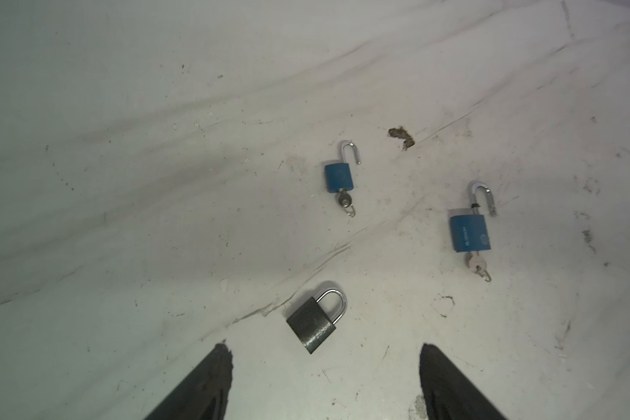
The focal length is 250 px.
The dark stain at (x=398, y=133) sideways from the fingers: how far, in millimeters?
right 80 millimeters
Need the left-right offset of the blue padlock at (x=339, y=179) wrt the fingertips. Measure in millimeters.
right 13 millimeters
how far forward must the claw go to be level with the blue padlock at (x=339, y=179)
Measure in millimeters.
roughly 168 millimeters
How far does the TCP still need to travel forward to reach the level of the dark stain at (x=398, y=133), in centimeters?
roughly 22.5 centimeters
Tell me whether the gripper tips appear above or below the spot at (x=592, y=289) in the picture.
below
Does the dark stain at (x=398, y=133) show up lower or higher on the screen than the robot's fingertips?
higher
